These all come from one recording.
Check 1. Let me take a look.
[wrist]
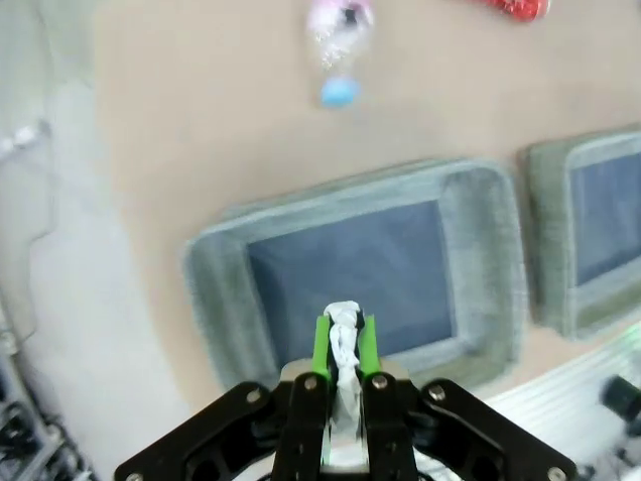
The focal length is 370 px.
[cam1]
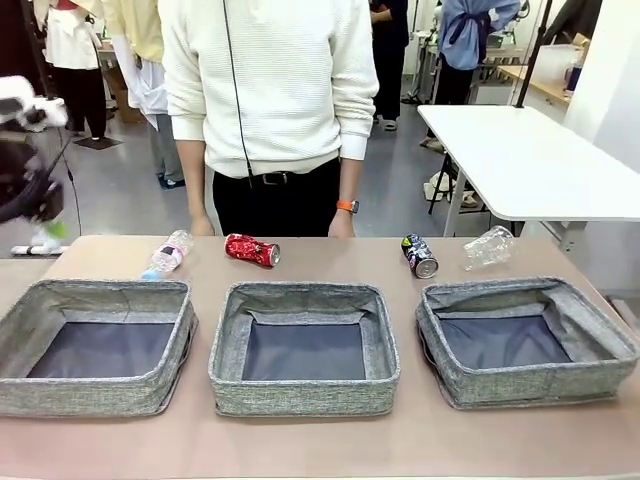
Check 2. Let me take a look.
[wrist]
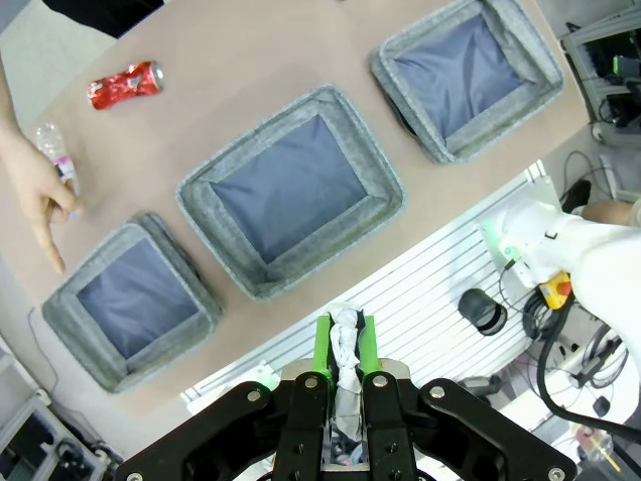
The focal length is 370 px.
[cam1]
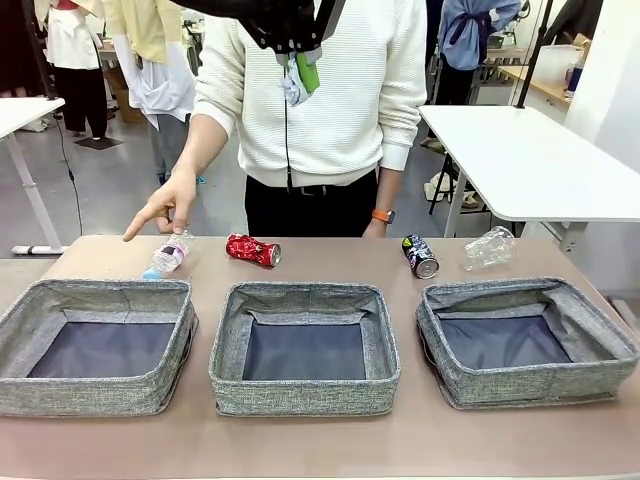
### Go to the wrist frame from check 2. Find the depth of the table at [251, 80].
Around 540 millimetres.

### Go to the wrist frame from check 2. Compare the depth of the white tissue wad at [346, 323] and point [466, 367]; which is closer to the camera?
It's the white tissue wad at [346, 323].

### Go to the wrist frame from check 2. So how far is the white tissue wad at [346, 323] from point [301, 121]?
I'd say 471 millimetres.

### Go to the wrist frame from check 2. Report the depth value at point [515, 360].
Looks like 886 millimetres.

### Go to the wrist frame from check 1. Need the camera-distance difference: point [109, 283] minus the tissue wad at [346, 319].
Approximately 1089 millimetres.

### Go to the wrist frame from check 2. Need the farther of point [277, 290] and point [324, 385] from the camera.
Point [277, 290] is the more distant one.

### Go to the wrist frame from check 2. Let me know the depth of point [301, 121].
554 millimetres.

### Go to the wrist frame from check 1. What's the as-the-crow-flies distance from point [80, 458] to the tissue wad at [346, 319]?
~2033 millimetres

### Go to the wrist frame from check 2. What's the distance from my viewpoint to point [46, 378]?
I'd say 1524 millimetres.

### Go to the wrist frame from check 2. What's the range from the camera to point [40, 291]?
Roughly 580 millimetres from the viewpoint.

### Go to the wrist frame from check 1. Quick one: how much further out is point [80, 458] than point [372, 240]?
968 millimetres behind.

